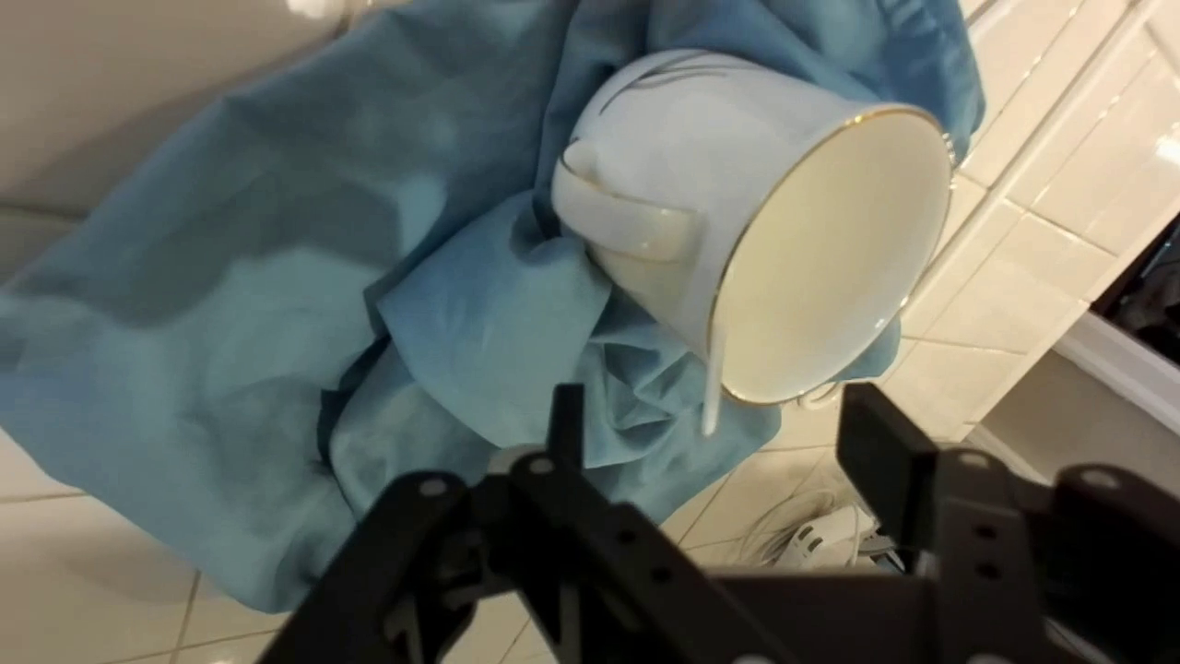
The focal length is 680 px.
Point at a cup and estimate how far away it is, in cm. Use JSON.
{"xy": [702, 129], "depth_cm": 17.5}
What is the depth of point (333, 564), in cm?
9.7
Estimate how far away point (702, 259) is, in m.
0.166
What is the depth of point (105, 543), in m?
0.266
